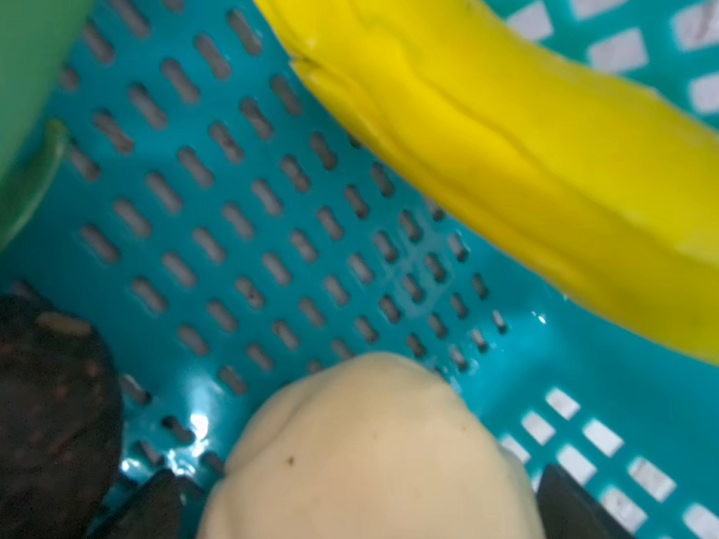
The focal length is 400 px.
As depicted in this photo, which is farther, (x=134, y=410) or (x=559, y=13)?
(x=134, y=410)

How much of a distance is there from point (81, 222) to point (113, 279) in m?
0.013

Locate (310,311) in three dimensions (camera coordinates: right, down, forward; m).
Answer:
(-0.014, 0.011, 0.112)

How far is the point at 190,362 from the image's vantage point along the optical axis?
10.4 cm

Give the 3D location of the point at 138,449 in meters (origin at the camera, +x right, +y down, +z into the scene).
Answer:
(-0.057, 0.043, 0.104)

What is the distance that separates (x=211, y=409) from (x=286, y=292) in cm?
3.6

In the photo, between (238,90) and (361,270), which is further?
(361,270)

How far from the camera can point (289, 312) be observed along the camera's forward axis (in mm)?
110

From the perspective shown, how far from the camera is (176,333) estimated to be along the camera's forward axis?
0.331 ft

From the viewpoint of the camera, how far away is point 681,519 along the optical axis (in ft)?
0.320

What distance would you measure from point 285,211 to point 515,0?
6.6 centimetres

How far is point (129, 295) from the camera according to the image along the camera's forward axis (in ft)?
0.313

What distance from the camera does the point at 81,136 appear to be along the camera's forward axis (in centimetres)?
8.5

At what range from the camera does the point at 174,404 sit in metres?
0.105

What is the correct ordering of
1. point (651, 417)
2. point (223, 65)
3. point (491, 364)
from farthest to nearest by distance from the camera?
point (491, 364) → point (651, 417) → point (223, 65)

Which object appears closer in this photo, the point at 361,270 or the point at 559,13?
the point at 559,13

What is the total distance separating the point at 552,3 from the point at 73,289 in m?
0.115

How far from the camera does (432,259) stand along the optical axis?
12.0cm

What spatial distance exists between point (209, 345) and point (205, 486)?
39 millimetres

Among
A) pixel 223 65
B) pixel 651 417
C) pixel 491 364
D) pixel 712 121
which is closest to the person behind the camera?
pixel 712 121

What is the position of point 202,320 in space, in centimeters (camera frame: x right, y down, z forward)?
(-4.0, 1.2, 10.2)

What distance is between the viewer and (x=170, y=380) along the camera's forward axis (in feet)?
0.338

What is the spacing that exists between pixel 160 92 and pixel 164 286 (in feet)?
0.138
